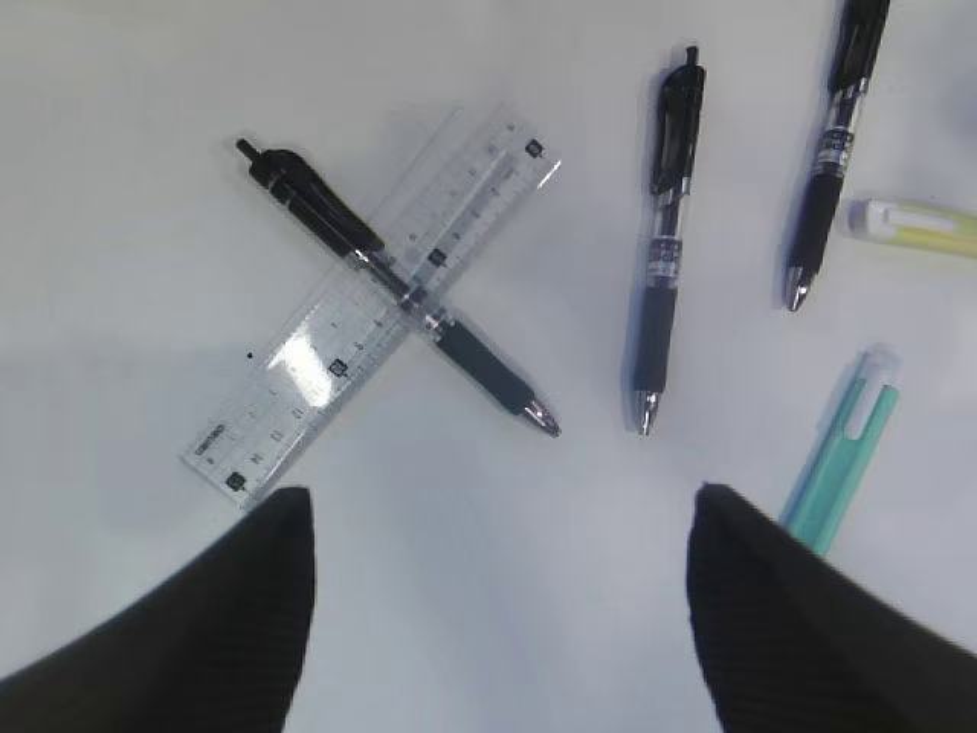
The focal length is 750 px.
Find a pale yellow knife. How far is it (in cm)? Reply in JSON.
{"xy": [915, 226], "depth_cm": 29.3}
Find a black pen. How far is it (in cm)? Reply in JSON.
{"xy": [473, 355], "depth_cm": 26.0}
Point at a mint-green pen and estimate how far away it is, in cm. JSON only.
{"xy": [844, 457], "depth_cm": 28.2}
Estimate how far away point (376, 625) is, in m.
0.255
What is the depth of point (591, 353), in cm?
27.5
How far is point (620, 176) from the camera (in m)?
0.282
